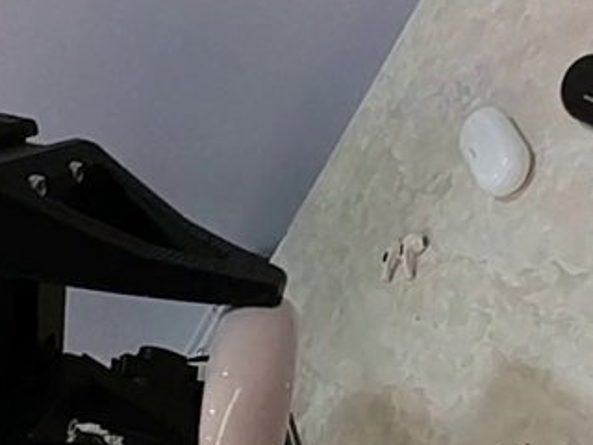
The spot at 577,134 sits 33.7 cm from the camera.
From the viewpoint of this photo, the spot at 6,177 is 13.5 cm away.
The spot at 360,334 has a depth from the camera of 47.6 cm.
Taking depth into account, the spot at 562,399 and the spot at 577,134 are 14.9 cm apart.
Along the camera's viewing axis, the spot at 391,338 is 44.0 cm out.
